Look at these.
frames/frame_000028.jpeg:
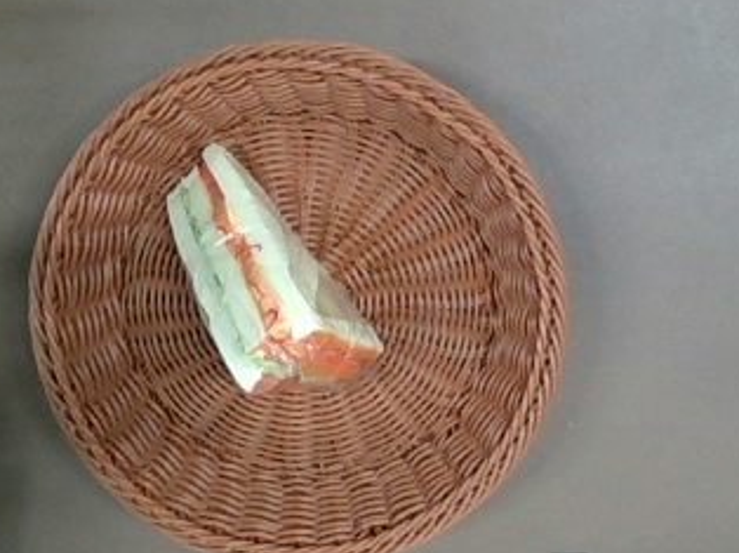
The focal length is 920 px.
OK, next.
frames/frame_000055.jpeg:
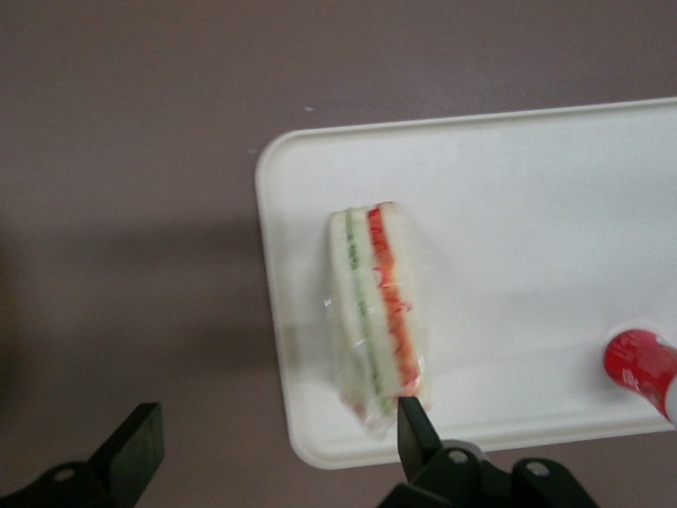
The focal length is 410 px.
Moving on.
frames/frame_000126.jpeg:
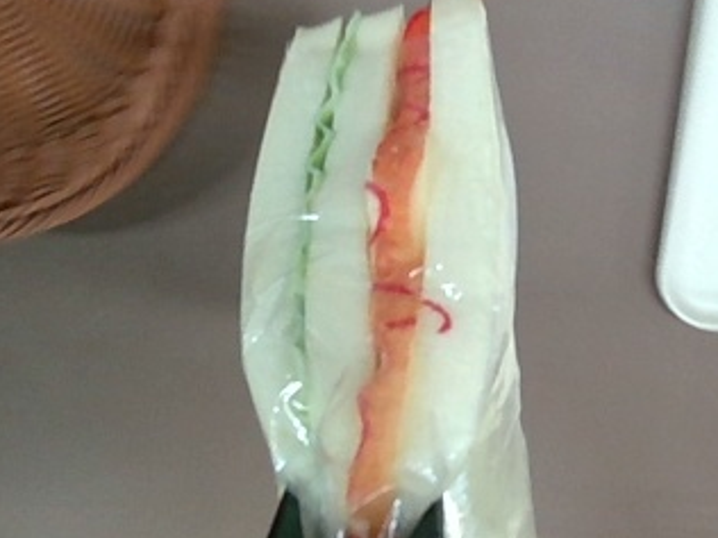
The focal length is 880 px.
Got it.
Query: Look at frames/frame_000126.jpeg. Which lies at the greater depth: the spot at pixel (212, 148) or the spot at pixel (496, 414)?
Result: The spot at pixel (212, 148)
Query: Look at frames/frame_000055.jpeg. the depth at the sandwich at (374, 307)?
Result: Approx. 24.3 cm
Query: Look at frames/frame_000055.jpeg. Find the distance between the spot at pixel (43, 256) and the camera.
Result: Approx. 30.5 cm
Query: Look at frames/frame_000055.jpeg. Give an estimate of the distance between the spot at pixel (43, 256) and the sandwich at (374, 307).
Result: Approx. 25.2 cm
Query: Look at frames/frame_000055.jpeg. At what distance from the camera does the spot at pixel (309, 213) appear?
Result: Approx. 30.6 cm
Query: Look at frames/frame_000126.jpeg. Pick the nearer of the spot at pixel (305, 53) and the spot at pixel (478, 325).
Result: The spot at pixel (478, 325)
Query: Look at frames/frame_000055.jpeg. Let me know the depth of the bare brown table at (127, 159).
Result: Approx. 29.5 cm
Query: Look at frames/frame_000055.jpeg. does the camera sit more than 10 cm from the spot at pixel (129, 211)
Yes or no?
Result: Yes
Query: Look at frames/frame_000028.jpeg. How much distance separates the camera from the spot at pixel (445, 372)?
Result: Approx. 54.8 cm
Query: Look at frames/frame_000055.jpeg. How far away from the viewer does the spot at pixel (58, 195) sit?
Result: Approx. 29.7 cm
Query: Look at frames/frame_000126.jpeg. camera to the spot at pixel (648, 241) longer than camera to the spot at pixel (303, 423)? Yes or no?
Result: Yes
